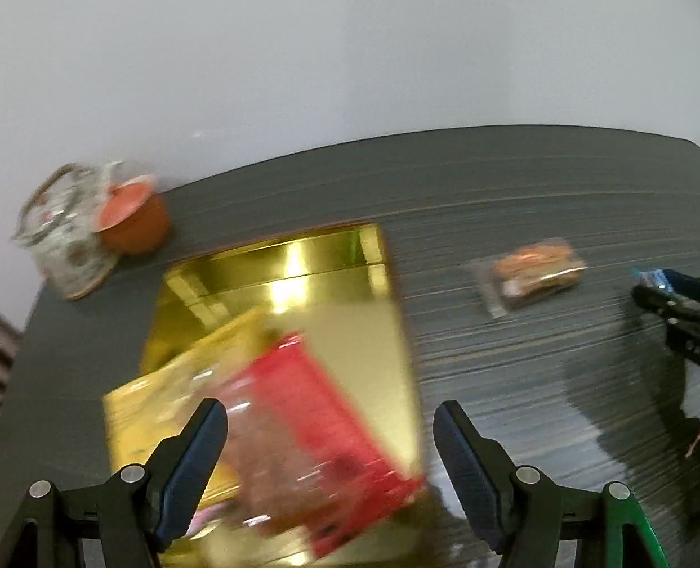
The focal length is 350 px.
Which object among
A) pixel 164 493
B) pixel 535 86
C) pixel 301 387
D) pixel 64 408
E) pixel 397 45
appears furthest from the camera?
pixel 535 86

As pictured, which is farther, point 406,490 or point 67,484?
point 67,484

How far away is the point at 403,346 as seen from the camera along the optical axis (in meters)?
0.24

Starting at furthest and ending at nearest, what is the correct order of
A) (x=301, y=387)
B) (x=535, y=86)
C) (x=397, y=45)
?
(x=535, y=86) > (x=397, y=45) > (x=301, y=387)

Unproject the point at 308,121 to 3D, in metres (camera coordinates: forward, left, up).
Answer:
(0.398, 0.049, 0.204)

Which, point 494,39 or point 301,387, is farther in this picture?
point 494,39

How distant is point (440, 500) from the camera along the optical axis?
0.17m

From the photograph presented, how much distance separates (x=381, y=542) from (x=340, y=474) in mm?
70

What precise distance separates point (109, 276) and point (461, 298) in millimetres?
391

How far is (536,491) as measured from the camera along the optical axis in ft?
0.20

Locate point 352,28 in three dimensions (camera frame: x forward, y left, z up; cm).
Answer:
(31.0, -0.8, 28.6)

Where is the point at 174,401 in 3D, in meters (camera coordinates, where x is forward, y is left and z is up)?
(0.171, 0.100, -0.066)

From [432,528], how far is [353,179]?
334 millimetres

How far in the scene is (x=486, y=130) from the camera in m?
0.41

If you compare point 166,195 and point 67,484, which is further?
point 166,195

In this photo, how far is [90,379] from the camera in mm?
262

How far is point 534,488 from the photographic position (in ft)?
0.21

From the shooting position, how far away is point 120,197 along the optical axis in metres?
0.31

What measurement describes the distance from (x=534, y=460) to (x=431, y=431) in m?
0.07

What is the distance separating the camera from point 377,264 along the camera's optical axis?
0.28m

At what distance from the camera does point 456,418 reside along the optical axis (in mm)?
94

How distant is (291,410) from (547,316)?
19.9cm

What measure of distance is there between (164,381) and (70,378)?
19.9 centimetres
